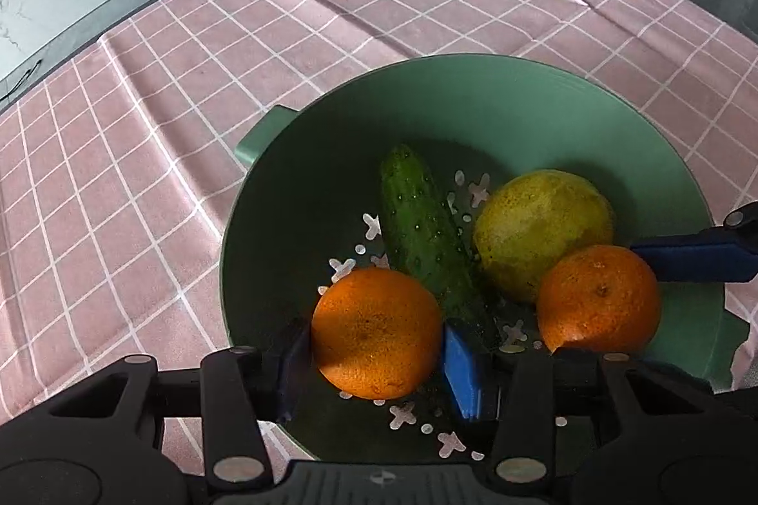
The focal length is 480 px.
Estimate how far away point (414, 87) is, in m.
0.230
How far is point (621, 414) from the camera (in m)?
0.070
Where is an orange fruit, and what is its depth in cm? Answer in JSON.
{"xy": [377, 327], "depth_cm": 13.8}
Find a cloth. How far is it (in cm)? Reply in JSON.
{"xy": [62, 248], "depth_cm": 29.0}
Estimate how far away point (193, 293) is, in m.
0.259
